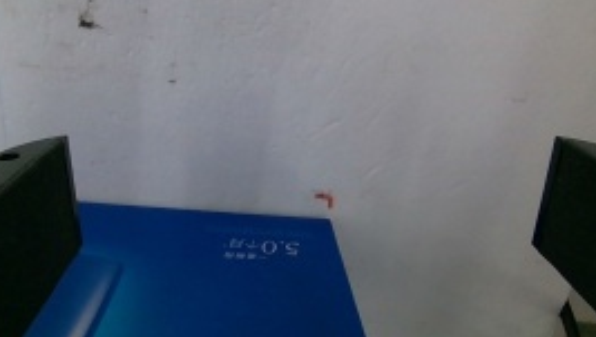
For the spot at x=293, y=193 and the spot at x=583, y=230, which is farther from the camera?
the spot at x=293, y=193

Quick one: the spot at x=63, y=320 nearer the lens than the spot at x=427, y=65?
yep

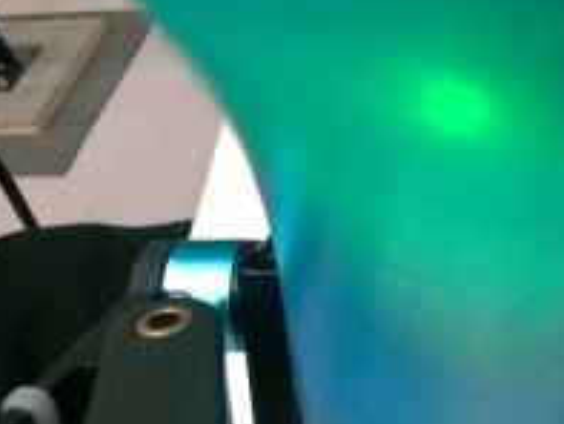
For the spot at x=181, y=124 and the spot at x=264, y=282, which is farther from the camera?
the spot at x=181, y=124

Quick one: the spot at x=247, y=339 nearer the lens than the spot at x=130, y=7?
yep

